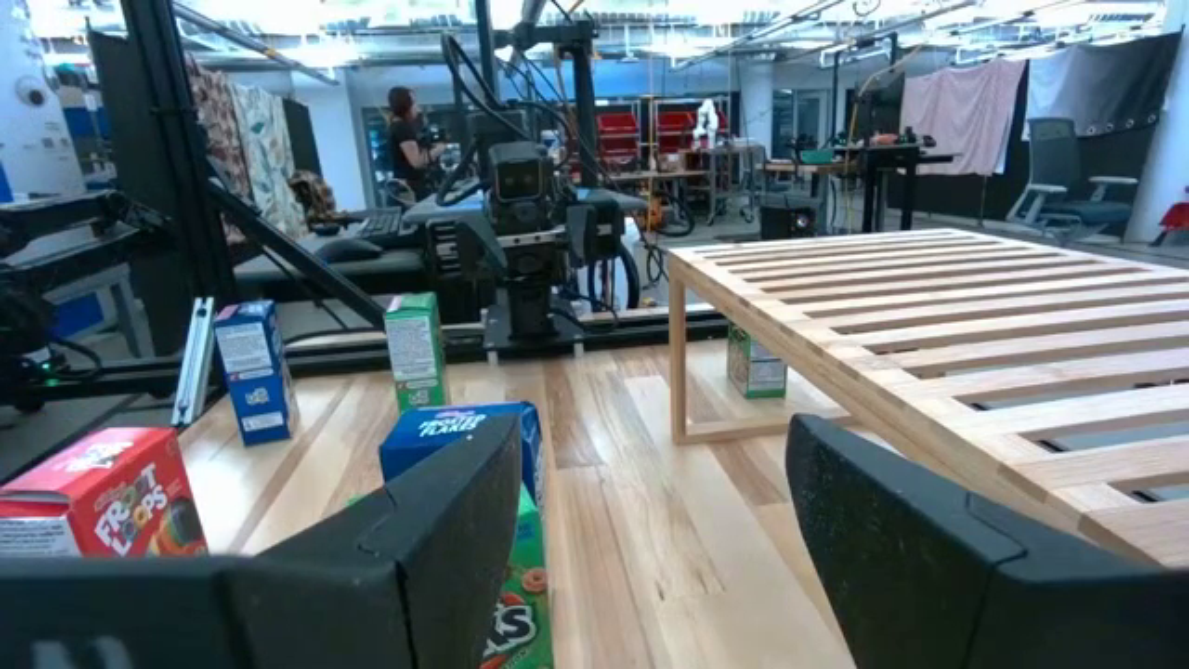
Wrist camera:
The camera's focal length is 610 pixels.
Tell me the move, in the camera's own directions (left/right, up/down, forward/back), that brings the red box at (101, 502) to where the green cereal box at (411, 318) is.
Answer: Right: 5.3 cm; up: 9.1 cm; forward: 27.6 cm.
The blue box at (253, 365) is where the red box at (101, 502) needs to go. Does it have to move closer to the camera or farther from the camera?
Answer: Farther.
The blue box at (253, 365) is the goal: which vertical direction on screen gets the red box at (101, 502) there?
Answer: Up.
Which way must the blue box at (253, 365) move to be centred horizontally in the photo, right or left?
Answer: Right.
